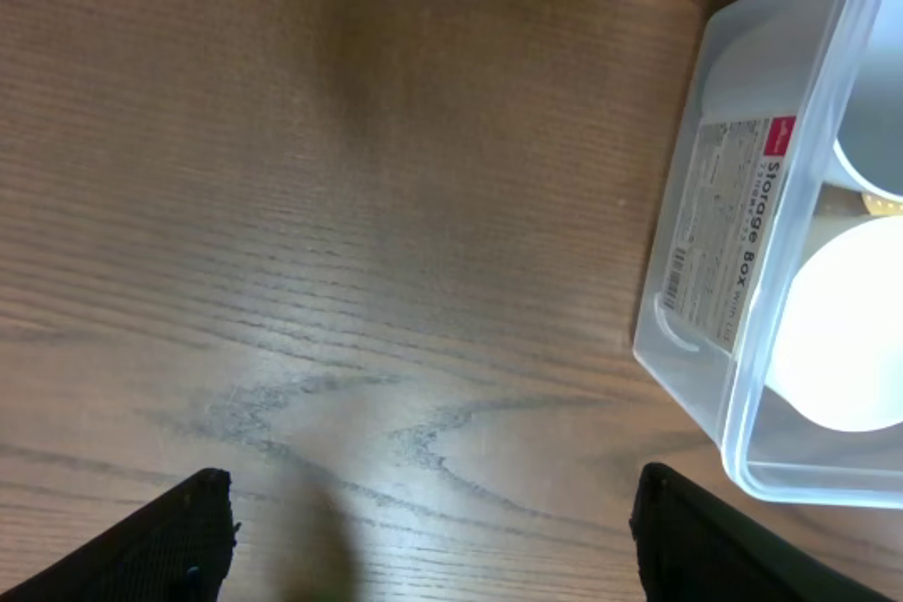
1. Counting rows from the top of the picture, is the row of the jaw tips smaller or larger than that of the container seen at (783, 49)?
larger
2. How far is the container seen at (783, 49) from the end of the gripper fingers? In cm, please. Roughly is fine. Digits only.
19
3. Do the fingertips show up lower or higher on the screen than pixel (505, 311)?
lower
